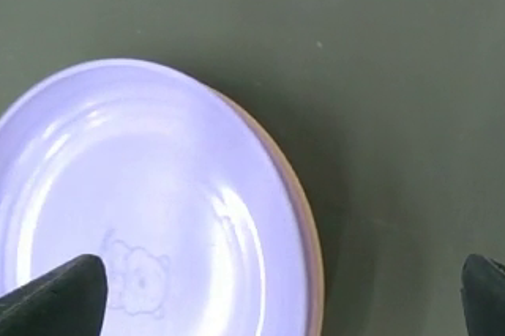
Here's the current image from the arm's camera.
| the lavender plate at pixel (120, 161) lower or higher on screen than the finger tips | higher |
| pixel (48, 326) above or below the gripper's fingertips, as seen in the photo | below |
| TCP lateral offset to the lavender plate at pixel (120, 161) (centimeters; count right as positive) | -8.3 |
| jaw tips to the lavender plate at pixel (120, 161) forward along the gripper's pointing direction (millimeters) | 122 |
